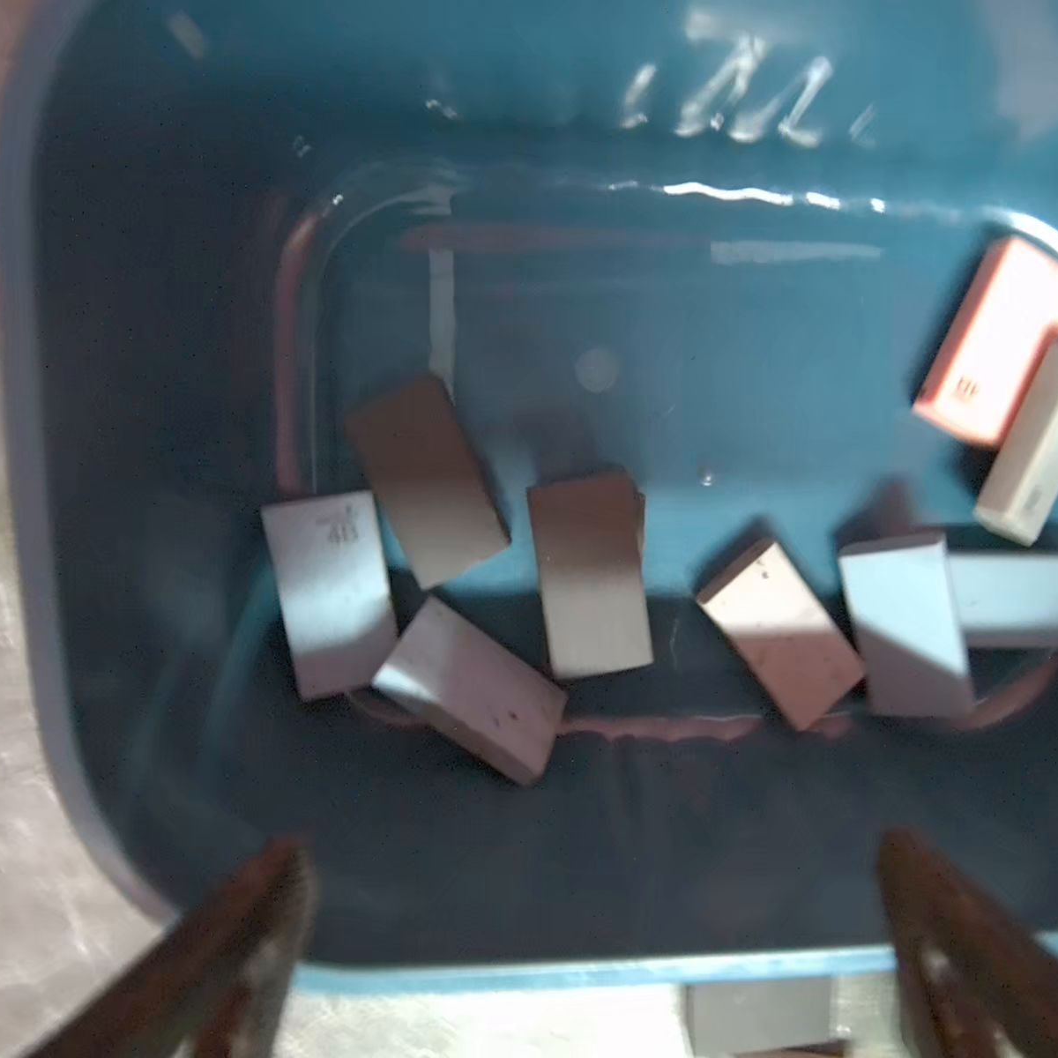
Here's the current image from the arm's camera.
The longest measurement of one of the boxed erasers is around 4 cm.
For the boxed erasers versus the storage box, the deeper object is the boxed erasers.
